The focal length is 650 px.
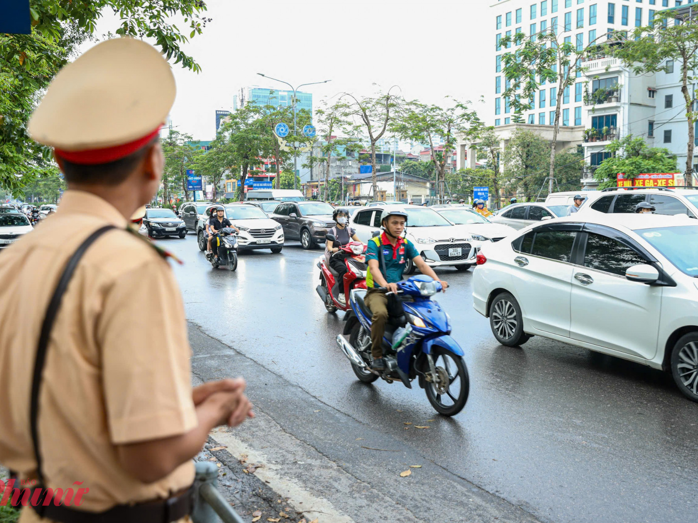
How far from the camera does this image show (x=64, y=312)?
122 centimetres

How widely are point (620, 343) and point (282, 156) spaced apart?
45.9m

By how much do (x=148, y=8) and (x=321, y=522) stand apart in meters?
6.04

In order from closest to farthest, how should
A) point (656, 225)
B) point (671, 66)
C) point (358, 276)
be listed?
1. point (656, 225)
2. point (358, 276)
3. point (671, 66)

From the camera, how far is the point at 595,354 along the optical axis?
7588mm

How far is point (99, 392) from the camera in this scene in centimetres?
125

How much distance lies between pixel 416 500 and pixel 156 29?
222 inches

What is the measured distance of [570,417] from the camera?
17.7 feet

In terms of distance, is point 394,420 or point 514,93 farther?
point 514,93

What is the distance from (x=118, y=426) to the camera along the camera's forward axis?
1202 millimetres

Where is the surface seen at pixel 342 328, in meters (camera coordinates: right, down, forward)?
(-0.10, 0.99, 9.57)

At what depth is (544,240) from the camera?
24.8 ft

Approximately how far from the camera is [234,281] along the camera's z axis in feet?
49.5

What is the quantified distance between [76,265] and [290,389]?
5.35m

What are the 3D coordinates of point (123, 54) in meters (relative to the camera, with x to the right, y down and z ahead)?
(-0.49, -0.45, 1.40)

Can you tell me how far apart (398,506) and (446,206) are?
757 inches

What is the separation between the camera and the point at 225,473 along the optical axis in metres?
4.25

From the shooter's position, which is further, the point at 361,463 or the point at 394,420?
the point at 394,420

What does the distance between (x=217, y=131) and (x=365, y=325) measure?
2068 inches

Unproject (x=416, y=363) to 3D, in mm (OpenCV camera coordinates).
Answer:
(595, 892, 5654)

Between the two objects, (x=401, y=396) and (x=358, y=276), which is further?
(x=358, y=276)

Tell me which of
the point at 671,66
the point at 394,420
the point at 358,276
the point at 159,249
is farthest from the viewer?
the point at 671,66

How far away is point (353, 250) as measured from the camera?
1005cm
